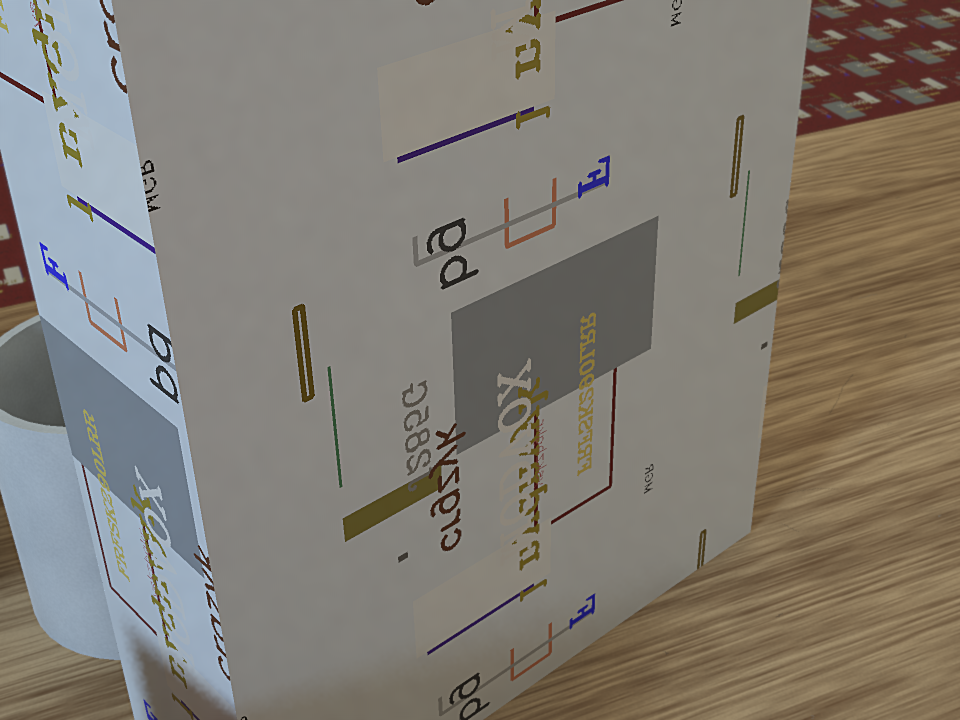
Point [804, 173] nearer to the lens than point [324, 357]?
A: Yes B: No
B
Point [585, 32] nearer to the lens than point [727, 263]?
A: No B: Yes
B
Point [648, 567] nearer to the lens than point [471, 279]?
A: Yes B: No
B
Say the depth of point [399, 466].
A: 46.0 cm B: 74.5 cm C: 28.3 cm D: 17.5 cm
C
Give an estimate of the distance between point [727, 263] and point [648, 567].
A: 4.7 cm B: 9.1 cm
B
I'd like to know the distance between point [399, 466] and point [324, 357].
A: 21.1 cm B: 3.8 cm C: 11.9 cm D: 6.8 cm
B
Find the distance between point [585, 32] and point [804, 173].
A: 74.1 cm B: 37.6 cm C: 52.8 cm D: 104.0 cm
B
